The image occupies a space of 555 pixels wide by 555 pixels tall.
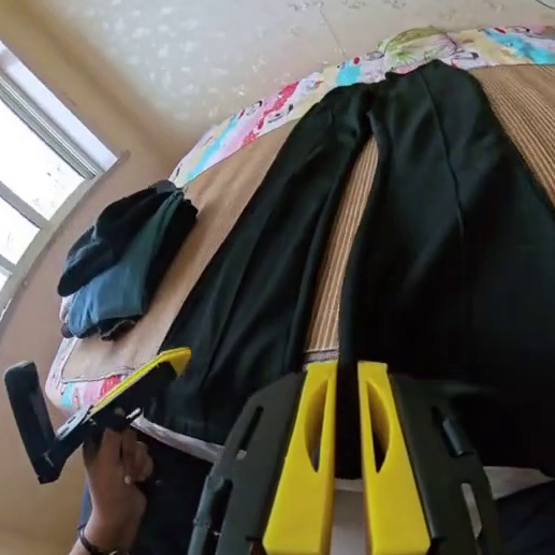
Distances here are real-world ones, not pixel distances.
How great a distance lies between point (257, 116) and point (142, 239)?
3.096 feet

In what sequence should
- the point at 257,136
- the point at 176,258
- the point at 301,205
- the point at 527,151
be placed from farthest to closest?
the point at 257,136, the point at 176,258, the point at 301,205, the point at 527,151

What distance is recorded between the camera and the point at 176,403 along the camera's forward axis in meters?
0.352

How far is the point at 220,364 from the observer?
318 millimetres

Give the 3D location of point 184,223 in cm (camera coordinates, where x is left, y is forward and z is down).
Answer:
(22.7, 74.3, -13.7)

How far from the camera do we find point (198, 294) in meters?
0.476

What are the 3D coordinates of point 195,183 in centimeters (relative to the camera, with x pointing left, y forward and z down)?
(29.6, 109.3, -34.7)

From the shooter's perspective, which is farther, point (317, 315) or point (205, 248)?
point (205, 248)

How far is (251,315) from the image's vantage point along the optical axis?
0.338 metres

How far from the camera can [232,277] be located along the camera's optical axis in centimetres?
41.4

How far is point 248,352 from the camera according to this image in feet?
1.015

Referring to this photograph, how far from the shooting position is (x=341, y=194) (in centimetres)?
43.4

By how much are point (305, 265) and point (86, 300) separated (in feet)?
1.785

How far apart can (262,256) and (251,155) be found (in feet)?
1.918

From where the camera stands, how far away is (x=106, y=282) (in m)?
0.609

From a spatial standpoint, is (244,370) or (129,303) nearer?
(244,370)

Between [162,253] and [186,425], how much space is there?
1.456 ft

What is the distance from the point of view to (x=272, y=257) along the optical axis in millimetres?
397

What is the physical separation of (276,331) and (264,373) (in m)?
0.047

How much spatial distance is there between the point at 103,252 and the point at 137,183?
4.646ft

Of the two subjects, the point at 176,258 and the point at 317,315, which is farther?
the point at 176,258

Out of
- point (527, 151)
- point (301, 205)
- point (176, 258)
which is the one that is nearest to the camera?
point (527, 151)

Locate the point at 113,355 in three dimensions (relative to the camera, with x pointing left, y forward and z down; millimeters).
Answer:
(360, 599, 142)
